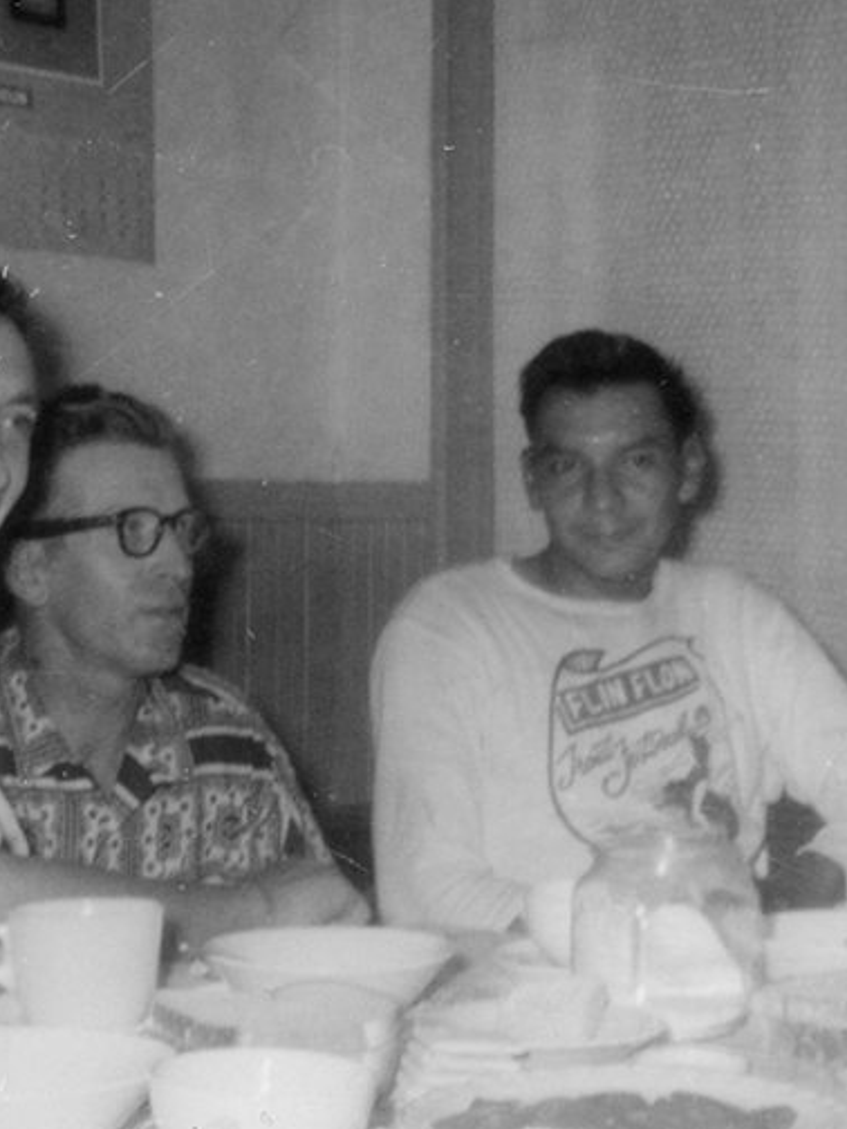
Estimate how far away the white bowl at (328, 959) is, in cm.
141.9
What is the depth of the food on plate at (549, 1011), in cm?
133.0
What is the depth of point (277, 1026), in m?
1.19
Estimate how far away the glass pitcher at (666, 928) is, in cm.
144.9
